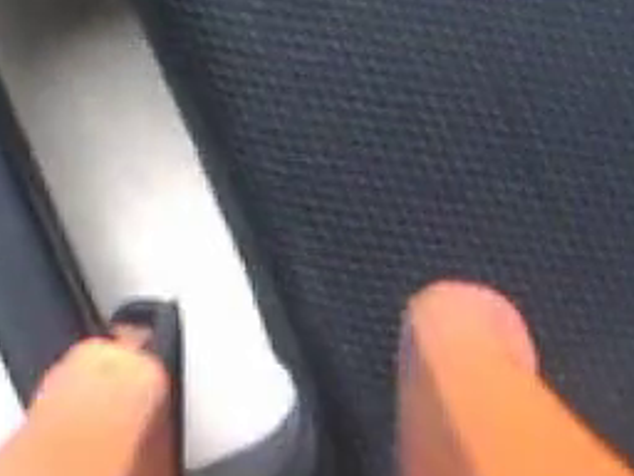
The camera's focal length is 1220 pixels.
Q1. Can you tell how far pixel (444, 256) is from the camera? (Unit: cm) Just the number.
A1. 16.6

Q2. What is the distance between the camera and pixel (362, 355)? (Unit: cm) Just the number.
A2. 16.9

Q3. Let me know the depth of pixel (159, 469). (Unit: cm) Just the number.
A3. 10.5

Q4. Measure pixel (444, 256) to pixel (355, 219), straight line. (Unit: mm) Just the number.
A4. 13

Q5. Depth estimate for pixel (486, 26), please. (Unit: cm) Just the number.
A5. 16.0

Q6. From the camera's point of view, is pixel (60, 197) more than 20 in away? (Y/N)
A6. N

